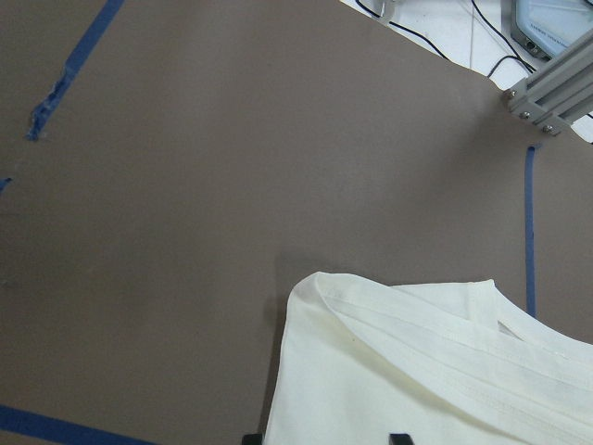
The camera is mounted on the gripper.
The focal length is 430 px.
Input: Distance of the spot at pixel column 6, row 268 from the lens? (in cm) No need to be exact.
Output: About 23 centimetres from the camera.
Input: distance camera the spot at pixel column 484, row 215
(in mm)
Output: The depth is 387 millimetres.
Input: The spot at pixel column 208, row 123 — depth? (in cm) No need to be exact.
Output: Roughly 31 centimetres.
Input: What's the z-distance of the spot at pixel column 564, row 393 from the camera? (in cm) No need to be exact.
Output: Approximately 35 centimetres.
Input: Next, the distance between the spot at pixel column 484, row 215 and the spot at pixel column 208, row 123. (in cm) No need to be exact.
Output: Straight line: 25 centimetres.
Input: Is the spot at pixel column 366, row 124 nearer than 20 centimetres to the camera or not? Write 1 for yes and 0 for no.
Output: 0
